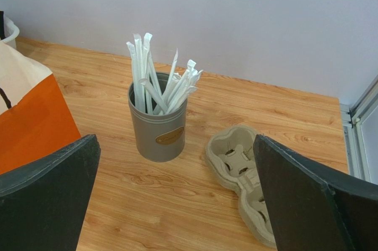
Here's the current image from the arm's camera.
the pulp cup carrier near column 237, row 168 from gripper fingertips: 39.0 cm
